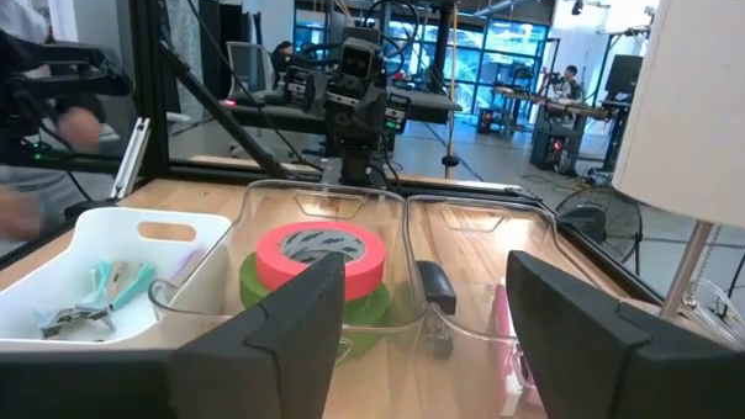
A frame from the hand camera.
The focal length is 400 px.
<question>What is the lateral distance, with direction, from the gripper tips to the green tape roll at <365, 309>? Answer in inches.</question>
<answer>left by 1.3 in</answer>
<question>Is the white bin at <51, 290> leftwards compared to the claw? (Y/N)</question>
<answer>Y</answer>
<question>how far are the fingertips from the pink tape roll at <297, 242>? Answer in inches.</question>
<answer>12.2 in</answer>
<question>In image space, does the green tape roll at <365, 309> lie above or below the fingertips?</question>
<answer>below</answer>
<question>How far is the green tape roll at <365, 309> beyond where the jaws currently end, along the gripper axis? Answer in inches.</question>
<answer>8.1 in</answer>
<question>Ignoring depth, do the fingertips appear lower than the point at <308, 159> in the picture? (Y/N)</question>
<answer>Y</answer>
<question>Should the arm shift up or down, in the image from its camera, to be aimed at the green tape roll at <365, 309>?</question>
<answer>down</answer>
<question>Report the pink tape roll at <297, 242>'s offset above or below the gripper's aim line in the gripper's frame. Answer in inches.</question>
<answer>down by 4.9 in</answer>
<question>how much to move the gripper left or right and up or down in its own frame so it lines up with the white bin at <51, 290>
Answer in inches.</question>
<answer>left by 11.7 in, down by 5.2 in</answer>
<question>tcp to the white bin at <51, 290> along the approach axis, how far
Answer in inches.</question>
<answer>7.4 in</answer>
